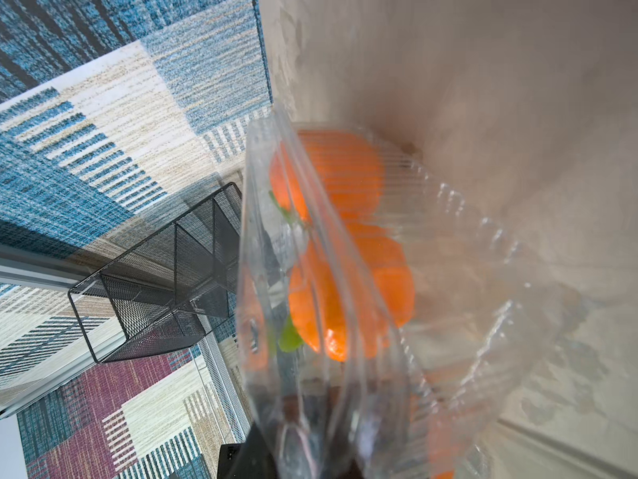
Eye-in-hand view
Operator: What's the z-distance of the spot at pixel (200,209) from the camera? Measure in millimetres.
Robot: 434
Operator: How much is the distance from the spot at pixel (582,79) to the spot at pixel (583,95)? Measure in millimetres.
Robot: 4
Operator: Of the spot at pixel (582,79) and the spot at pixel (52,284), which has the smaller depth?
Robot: spot at pixel (582,79)
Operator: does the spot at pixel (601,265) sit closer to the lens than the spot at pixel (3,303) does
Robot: yes
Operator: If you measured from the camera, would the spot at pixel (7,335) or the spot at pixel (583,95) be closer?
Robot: spot at pixel (583,95)
